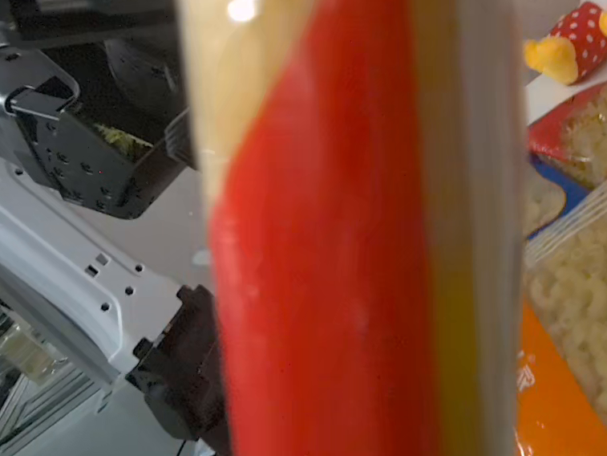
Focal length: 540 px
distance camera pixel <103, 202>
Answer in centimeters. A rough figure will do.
27 cm.
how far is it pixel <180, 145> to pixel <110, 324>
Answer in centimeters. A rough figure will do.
22 cm.
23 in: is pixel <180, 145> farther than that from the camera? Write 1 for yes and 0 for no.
0
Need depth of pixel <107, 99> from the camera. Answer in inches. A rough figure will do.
10 in.
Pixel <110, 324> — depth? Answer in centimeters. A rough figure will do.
43 cm.
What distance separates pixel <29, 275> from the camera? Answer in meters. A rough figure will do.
0.43 m.
